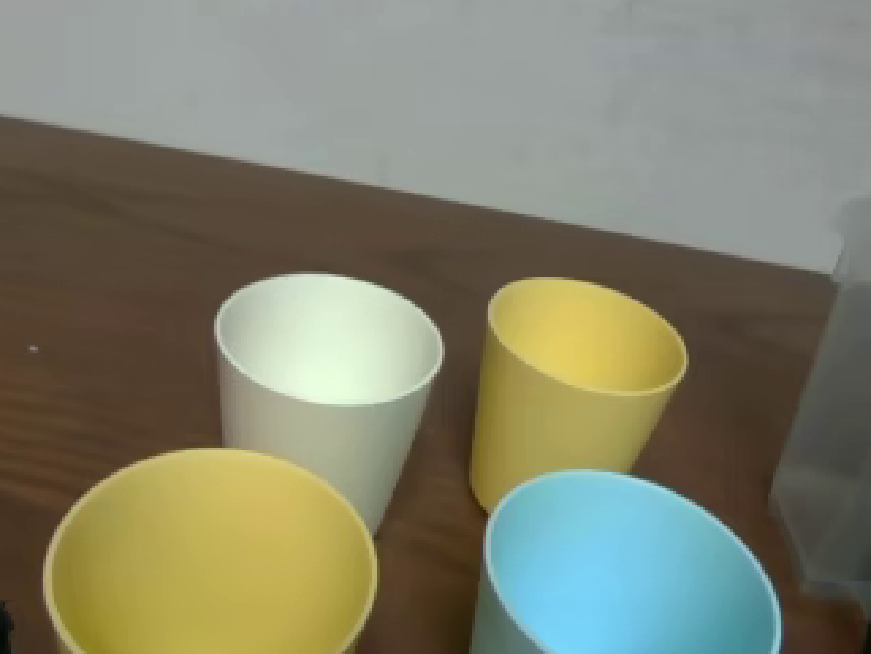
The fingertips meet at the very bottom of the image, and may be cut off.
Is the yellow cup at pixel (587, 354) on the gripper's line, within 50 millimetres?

no

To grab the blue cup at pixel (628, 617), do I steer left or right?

Looks like right.

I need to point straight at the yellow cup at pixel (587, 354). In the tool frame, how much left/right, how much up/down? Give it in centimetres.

Move the gripper 6.8 centimetres to the right and 9.3 centimetres down.

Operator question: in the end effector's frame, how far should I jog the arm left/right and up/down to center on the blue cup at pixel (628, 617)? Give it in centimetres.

The in-plane displacement from the gripper axis to the blue cup at pixel (628, 617) amounts to 6.4 centimetres to the right and 12.6 centimetres down.

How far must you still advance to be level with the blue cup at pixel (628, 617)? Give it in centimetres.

Looks like 13.4 centimetres.

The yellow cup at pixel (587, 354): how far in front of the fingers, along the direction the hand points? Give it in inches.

9.7 inches from the fingertips.

